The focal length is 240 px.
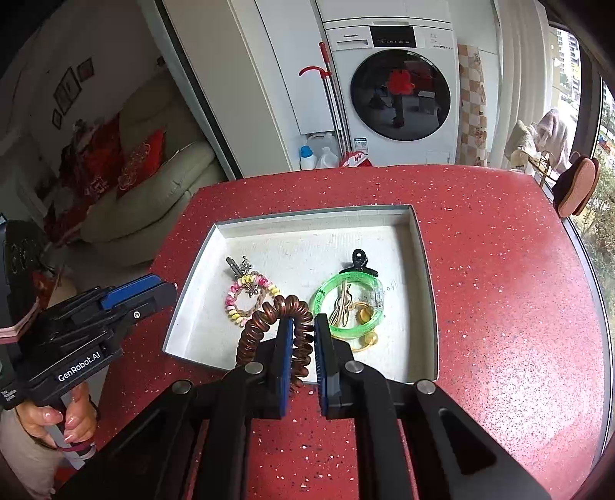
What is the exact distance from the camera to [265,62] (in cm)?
73.2

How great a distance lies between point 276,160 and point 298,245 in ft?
2.718

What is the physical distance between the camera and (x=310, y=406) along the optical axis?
198 millimetres

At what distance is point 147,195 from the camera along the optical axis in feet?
2.830

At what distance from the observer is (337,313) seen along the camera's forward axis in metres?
0.240

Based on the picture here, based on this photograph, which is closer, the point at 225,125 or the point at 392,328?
the point at 392,328

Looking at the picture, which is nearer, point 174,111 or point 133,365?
point 133,365

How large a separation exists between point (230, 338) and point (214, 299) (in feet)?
0.222

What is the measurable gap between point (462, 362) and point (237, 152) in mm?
1127

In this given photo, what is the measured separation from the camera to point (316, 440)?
176mm

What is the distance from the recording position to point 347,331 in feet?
0.694

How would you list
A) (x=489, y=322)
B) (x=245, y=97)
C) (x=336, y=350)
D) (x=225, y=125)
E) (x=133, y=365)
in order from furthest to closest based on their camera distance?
(x=225, y=125) → (x=245, y=97) → (x=133, y=365) → (x=489, y=322) → (x=336, y=350)

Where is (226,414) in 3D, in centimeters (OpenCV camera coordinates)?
(-2.0, 4.1, 5.3)

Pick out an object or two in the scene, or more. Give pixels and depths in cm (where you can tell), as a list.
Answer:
- tray (427,292): 20.9 cm
- brown coil tie (265,327)
- silver clip (240,269): 30.1 cm
- red speckled table (500,277): 21.2 cm

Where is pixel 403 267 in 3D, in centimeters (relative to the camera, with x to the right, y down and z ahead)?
(11.9, 0.6, 25.8)

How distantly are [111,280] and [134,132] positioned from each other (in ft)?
3.528

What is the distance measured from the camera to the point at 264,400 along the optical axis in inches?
2.53

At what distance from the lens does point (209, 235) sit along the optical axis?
1.120 feet
